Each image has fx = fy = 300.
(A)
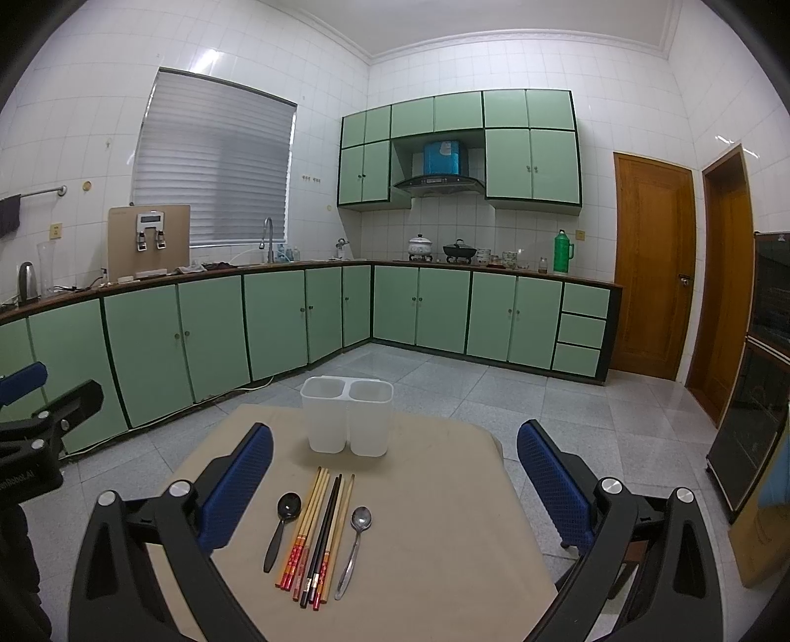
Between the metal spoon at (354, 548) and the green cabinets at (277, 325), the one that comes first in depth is the metal spoon.
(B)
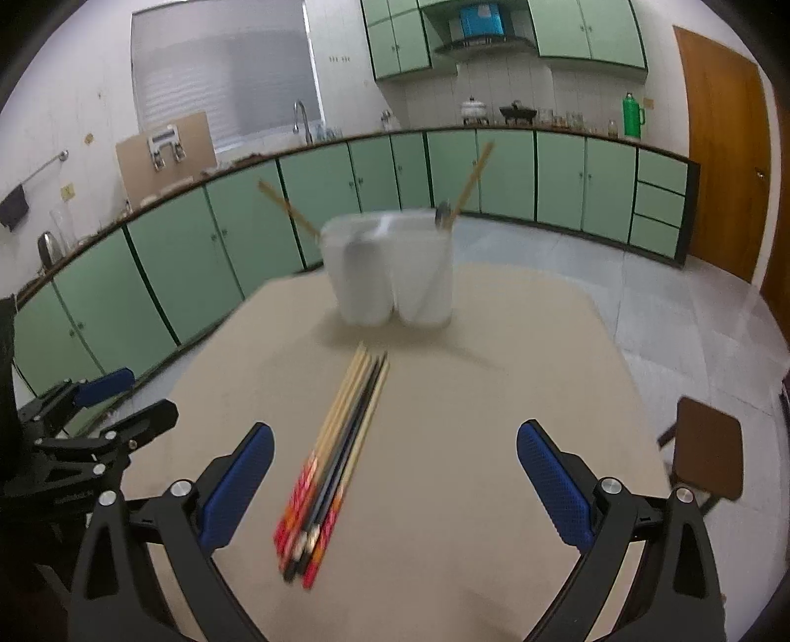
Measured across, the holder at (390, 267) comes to 143 mm.
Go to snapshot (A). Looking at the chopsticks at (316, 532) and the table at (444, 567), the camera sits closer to the table.
